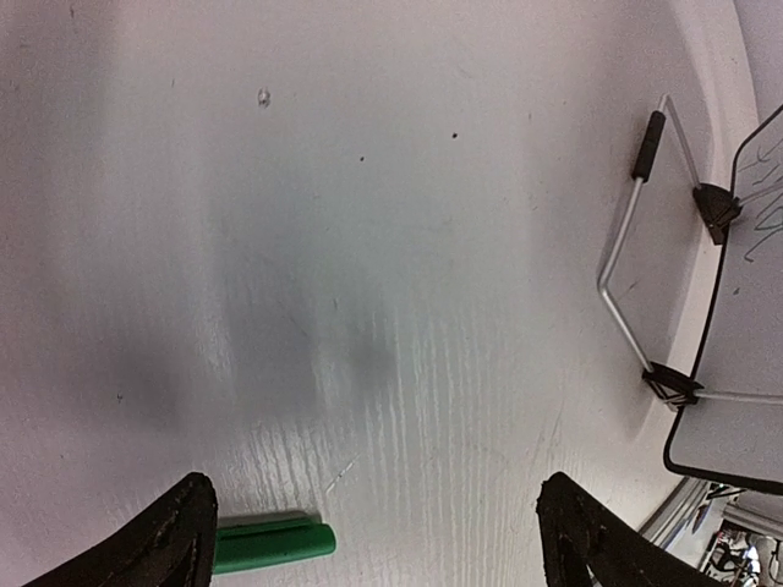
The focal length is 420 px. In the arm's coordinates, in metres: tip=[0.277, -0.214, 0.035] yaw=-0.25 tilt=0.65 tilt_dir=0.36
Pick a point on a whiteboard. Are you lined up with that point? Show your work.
Whiteboard: at (724, 440)
Spot straight below the gripper: (320, 441)
Offset right in the picture ≈ 0.211 m
Offset up in the picture ≈ -0.048 m
Picture right, in the arm's axes = (cos(yaw), sin(yaw)) = (cos(-0.25), sin(-0.25)) = (0.969, -0.247)
Picture up, in the arm's axes = (-sin(yaw), cos(yaw)) = (0.247, 0.969)
Move = offset right · picture right + offset up · picture up = 0.211 · (0.969, -0.247) + (-0.048) · (0.247, 0.969) = (0.193, -0.099) m
New position = tip + move = (0.277, -0.214) + (0.193, -0.099) = (0.470, -0.313) m
Distance to move = √(0.193² + (-0.099)²) = 0.217 m
Lined up (within 0.02 m)? 0.217 ≥ 0.02, so no
